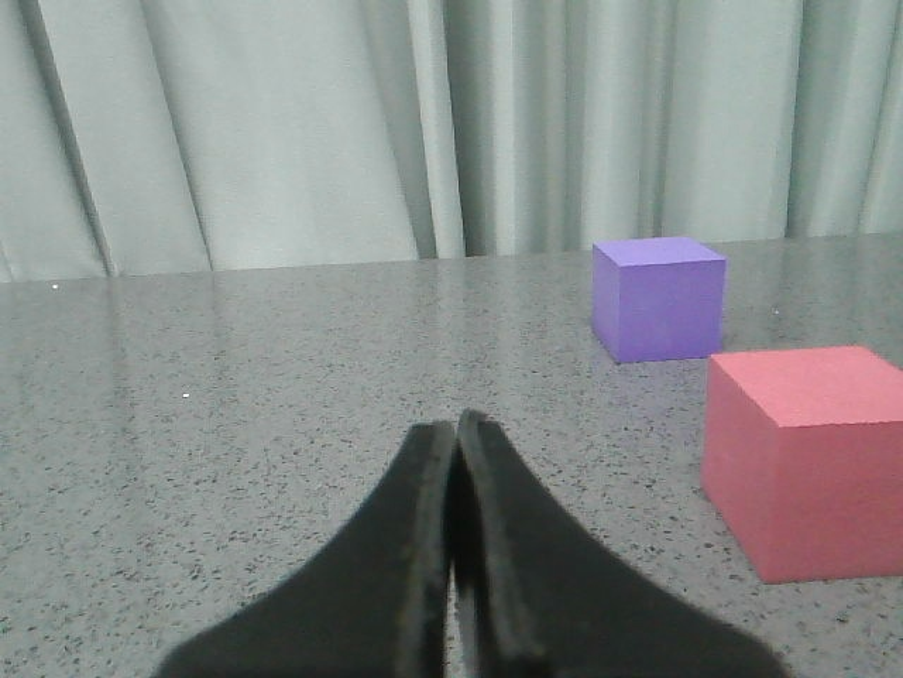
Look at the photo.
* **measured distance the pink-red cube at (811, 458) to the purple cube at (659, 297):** 7.3 inches
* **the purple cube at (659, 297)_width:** 3.2 inches
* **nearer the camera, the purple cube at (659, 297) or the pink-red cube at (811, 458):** the pink-red cube
